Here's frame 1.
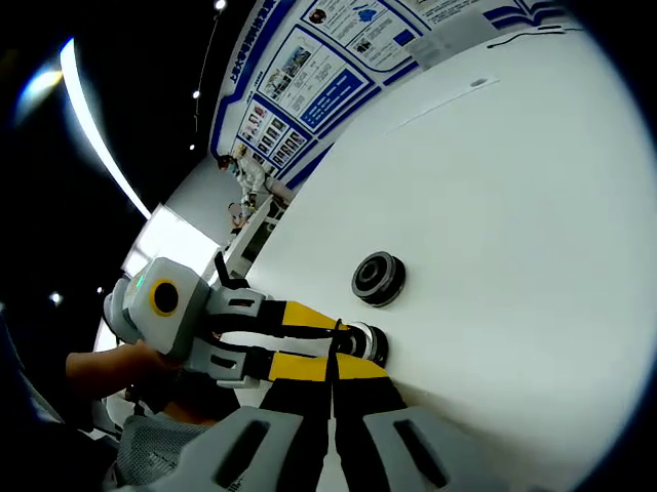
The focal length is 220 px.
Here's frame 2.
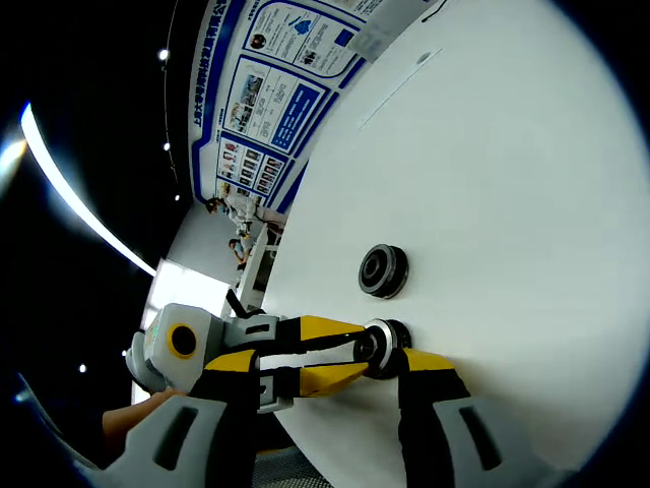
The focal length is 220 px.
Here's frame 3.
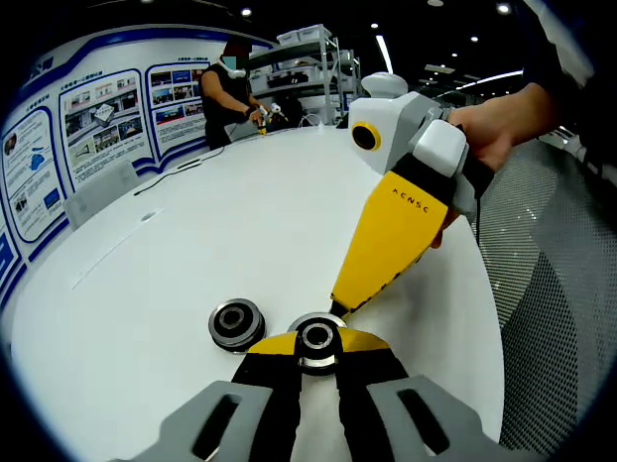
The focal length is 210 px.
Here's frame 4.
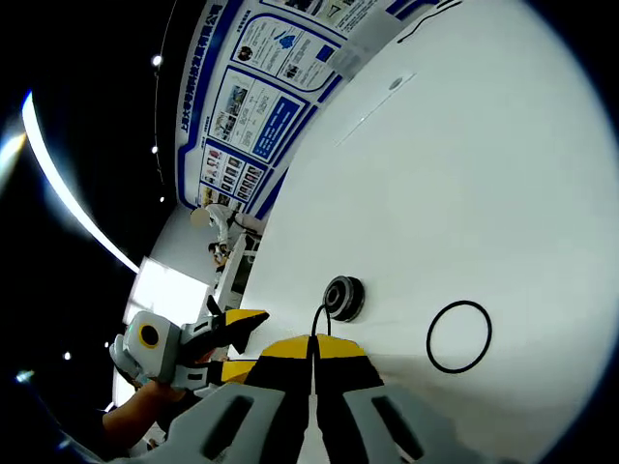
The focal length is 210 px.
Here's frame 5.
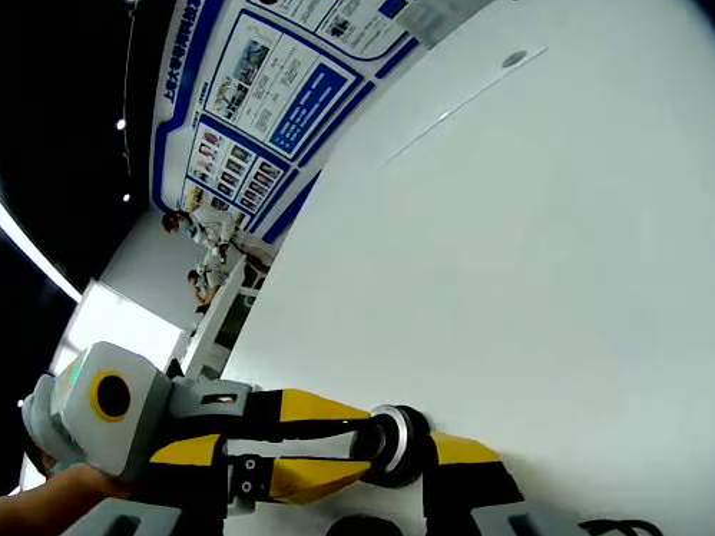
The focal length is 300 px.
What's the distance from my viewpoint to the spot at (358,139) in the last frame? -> 73.4 cm
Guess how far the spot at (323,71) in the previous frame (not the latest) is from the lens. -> 148.9 cm
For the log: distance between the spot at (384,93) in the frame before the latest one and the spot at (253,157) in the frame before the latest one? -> 263.8 cm
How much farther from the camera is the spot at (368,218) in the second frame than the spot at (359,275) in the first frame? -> 7.1 cm
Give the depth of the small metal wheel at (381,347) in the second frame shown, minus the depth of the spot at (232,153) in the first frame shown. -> -328.8 cm
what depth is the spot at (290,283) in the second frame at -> 44.5 cm
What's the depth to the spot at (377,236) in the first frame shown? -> 22.8 cm
